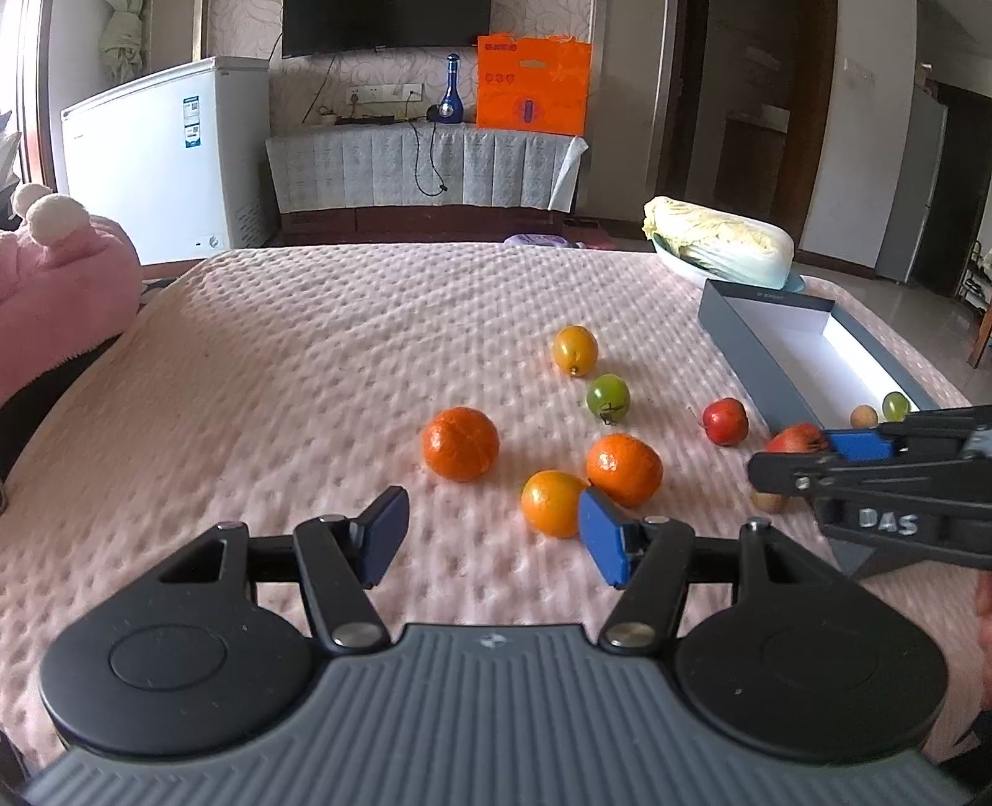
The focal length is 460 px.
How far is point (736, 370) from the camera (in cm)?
33.8
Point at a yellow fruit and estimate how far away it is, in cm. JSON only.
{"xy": [549, 502], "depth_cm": 20.6}
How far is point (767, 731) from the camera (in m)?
0.036
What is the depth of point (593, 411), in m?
0.284
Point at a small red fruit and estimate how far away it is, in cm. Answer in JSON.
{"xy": [725, 418], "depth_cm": 26.1}
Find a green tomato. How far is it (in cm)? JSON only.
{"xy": [607, 398], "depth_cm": 27.8}
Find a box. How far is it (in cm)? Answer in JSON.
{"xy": [804, 359], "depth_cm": 36.7}
